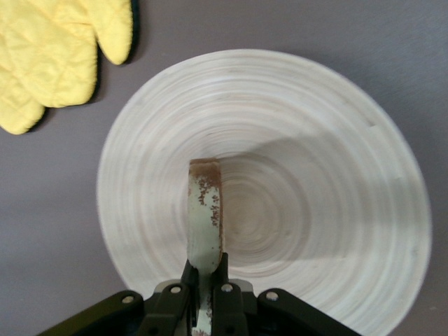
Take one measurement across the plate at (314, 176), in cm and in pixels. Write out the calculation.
True size ≈ 29.2 cm
Opposite edges: (101, 153), (430, 214)
Size in the image = √((430 - 101)² + (214 - 153)²) = 335 px
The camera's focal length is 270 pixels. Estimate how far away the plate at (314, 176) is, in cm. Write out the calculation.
Distance = focal length × true size / size in the image = 270 × 29.2 / 335 = 23.5 cm
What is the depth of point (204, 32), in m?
0.26
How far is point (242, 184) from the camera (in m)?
0.27
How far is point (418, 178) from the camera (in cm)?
18.9
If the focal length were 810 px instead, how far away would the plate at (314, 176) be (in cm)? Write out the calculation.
Distance = focal length × true size / size in the image = 810 × 29.2 / 335 = 70.6 cm
